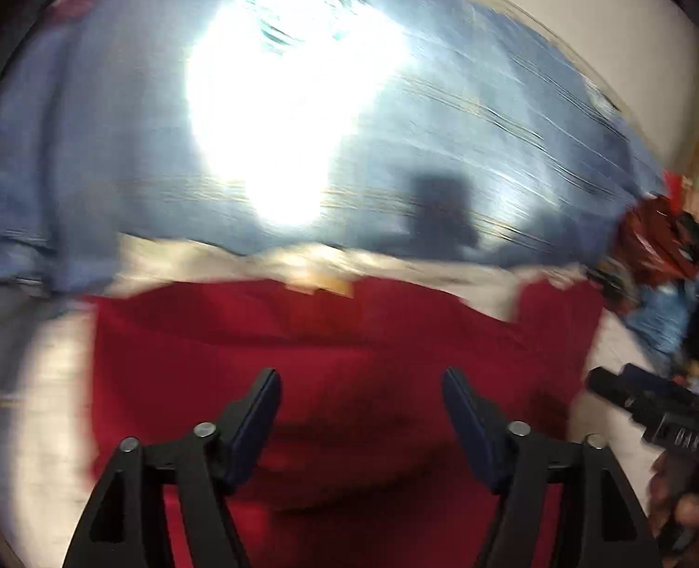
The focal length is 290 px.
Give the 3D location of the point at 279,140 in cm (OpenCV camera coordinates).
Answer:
(-7.3, -14.9, 26.7)

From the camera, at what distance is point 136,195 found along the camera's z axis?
27.2 centimetres

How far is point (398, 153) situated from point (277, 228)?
0.519 ft

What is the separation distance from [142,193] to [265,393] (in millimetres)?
323

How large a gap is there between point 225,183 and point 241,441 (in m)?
0.29

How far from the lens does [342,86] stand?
236mm

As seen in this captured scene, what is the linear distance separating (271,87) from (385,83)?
113mm

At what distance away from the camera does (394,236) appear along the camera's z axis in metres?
0.34

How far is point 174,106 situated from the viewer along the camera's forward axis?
0.22 meters

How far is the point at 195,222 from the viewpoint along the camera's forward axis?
30.2 cm

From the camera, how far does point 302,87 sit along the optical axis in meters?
0.23

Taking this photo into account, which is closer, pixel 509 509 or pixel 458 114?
pixel 509 509

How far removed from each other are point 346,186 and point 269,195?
0.283 ft

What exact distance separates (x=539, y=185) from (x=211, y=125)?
0.40m

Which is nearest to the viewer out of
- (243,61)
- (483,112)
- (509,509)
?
(509,509)

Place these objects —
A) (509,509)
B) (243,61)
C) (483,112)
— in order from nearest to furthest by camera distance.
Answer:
(509,509) < (243,61) < (483,112)

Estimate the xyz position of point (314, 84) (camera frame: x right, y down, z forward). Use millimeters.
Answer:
(-35, -196, 233)

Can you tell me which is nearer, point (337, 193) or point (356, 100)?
point (356, 100)

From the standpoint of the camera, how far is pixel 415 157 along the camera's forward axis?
0.948ft

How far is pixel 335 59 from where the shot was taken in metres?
0.22

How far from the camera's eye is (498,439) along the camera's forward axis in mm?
65

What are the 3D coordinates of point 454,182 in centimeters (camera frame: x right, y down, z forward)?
(12.2, -12.0, 30.7)

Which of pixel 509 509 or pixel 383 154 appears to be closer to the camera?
pixel 509 509
